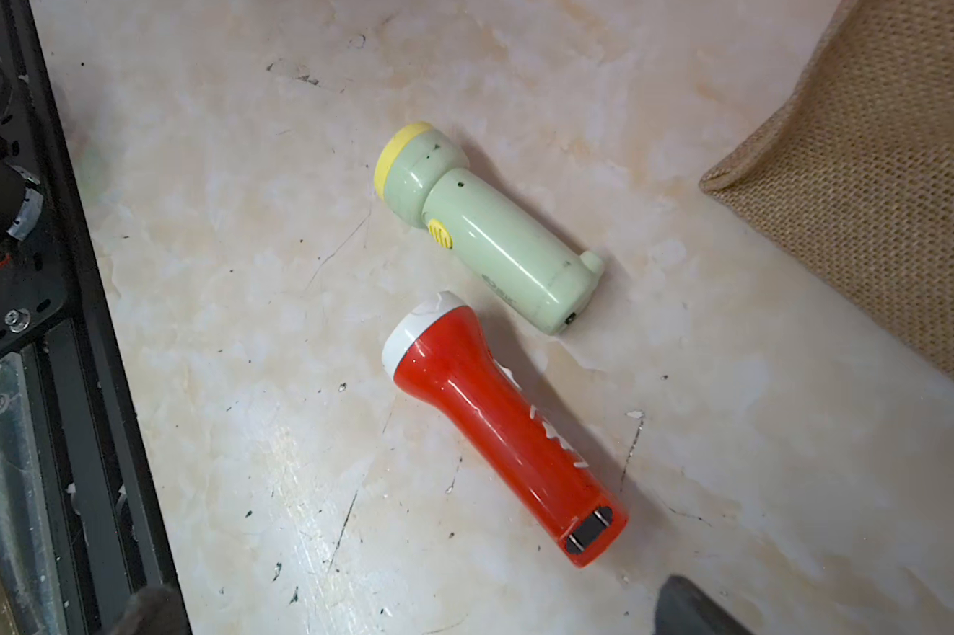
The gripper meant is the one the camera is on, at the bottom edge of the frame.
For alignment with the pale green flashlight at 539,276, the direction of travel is right.
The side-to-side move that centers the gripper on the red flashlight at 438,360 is 7 millimeters to the right.
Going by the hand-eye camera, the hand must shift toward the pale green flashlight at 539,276 up.
